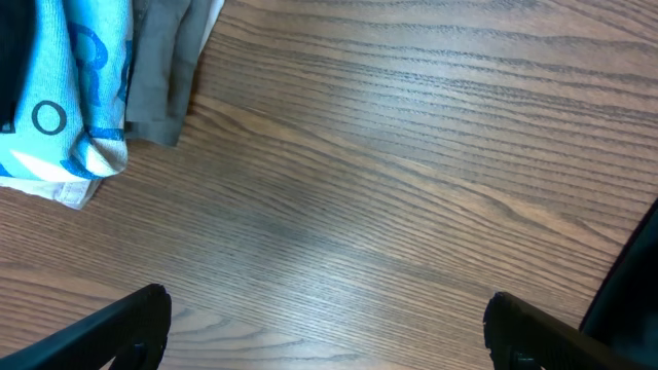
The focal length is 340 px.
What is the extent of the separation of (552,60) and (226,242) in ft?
0.83

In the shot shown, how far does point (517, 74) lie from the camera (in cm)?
21.6

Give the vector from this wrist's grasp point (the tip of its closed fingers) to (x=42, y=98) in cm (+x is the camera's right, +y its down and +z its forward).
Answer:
(-11.6, -7.0, 3.9)

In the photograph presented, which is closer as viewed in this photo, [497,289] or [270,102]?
[270,102]

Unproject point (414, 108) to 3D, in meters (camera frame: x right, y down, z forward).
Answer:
(0.056, -0.051, 0.221)

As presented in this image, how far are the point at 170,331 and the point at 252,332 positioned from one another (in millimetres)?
67

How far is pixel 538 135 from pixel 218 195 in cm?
22.5

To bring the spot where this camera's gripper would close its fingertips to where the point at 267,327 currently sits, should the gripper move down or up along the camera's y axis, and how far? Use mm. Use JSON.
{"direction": "down", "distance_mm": 80}

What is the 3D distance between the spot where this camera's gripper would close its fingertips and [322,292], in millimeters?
171

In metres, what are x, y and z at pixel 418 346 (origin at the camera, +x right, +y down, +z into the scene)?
(0.073, 0.132, 0.273)

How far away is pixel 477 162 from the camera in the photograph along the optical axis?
0.23 m

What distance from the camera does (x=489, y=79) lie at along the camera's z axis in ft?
0.71

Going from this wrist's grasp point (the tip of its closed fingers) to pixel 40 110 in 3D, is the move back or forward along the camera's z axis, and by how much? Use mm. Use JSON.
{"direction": "forward", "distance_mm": 40}

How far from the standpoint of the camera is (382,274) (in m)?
0.26

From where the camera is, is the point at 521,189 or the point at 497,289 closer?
the point at 521,189

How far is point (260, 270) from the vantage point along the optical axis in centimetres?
25.3

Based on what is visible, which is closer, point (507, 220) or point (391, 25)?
point (391, 25)

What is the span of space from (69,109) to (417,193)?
201mm

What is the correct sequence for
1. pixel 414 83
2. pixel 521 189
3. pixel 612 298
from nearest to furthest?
pixel 414 83, pixel 521 189, pixel 612 298

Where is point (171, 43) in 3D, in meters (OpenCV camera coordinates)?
(-0.079, -0.071, 0.165)

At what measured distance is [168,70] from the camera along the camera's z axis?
166 millimetres

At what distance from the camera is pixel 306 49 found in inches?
8.29

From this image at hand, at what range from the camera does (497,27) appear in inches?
8.18

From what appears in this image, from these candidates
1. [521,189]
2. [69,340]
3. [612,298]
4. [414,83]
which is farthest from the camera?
[612,298]

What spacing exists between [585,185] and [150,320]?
0.907ft

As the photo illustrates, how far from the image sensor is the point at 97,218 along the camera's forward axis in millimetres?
241

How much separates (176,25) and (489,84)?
0.620 feet
